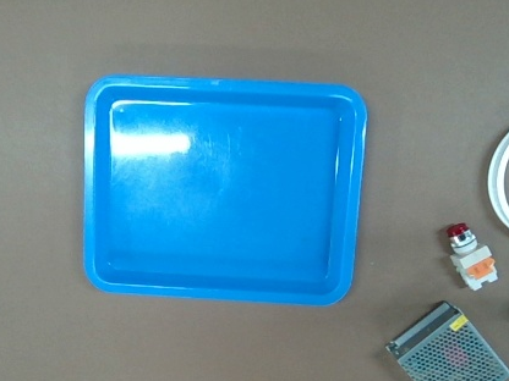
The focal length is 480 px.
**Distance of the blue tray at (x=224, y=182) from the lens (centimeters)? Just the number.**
59.9

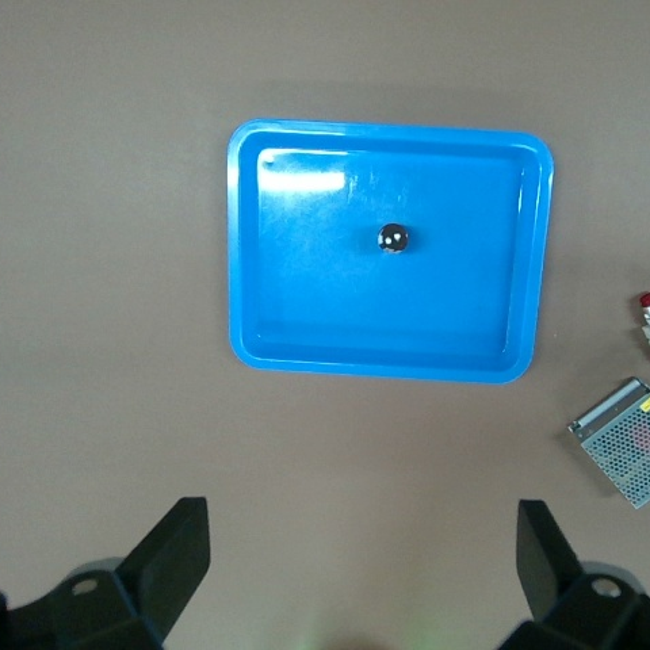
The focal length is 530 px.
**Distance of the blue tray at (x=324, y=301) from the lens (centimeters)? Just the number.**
59.6

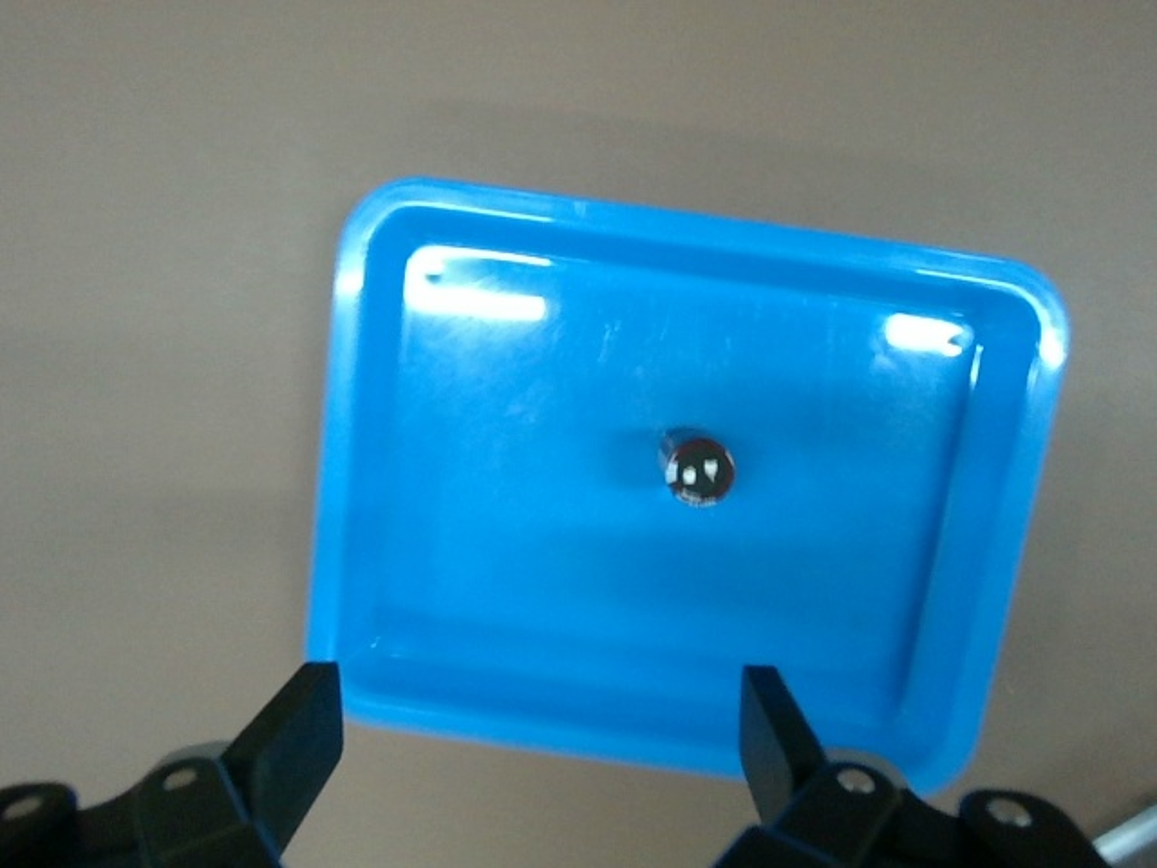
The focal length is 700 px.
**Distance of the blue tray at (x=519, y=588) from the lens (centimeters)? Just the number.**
36.7

